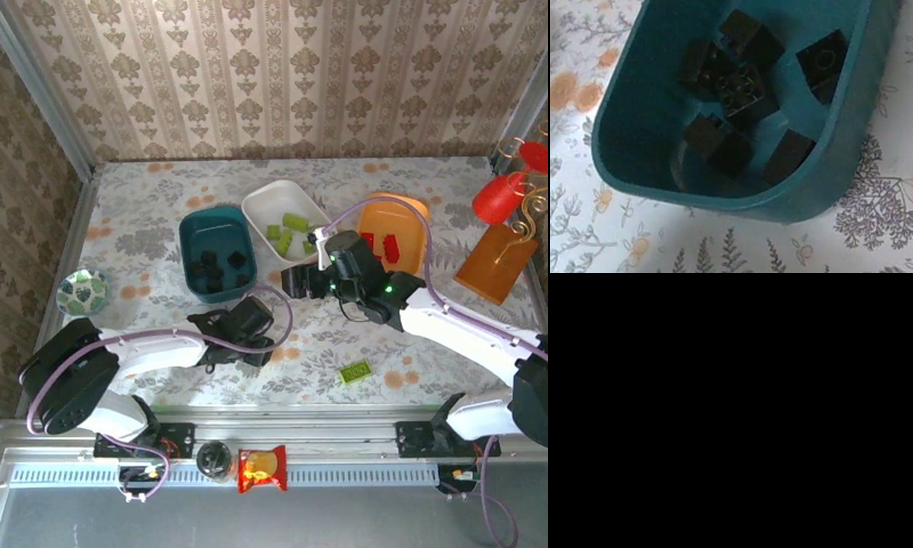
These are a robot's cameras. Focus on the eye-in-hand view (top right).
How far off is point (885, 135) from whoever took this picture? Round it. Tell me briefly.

Looks like 12 inches.

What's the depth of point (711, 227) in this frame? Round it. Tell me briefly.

Approximately 13 inches.

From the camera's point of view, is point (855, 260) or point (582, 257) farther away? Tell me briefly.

Looks like point (582, 257).

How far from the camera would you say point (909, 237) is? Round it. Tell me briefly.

10 inches from the camera.

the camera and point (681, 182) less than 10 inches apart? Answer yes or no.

no

